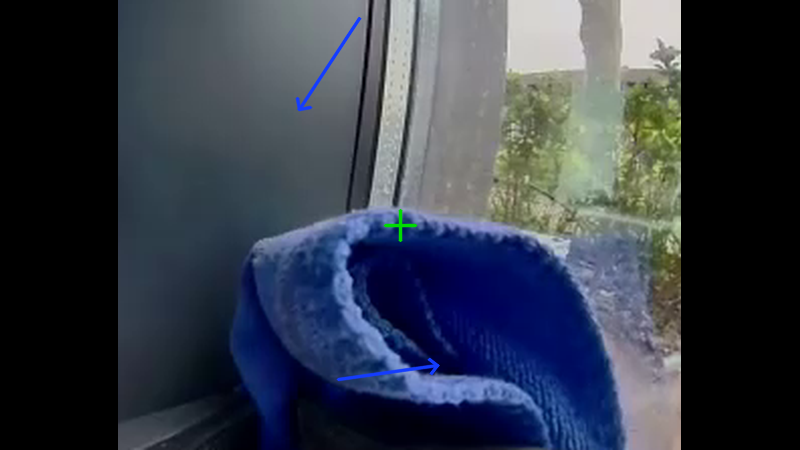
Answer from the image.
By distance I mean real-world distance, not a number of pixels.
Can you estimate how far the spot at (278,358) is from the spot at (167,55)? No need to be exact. Estimated: 11 centimeters.
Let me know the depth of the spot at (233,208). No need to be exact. I'd estimate 10 centimeters.
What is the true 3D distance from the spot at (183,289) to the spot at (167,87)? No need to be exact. roughly 8 centimeters
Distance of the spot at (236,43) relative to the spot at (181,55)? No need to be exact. Roughly 2 centimeters in a straight line.
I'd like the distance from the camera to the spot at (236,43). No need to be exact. Around 8 centimeters.
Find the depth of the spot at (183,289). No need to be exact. The camera is 9 centimeters from the spot at (183,289).
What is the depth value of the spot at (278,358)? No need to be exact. The camera is 9 centimeters from the spot at (278,358).
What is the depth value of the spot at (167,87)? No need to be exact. It's about 7 centimeters away.
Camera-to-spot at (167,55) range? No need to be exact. Depth: 7 centimeters.
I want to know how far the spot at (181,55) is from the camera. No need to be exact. Looks like 7 centimeters.
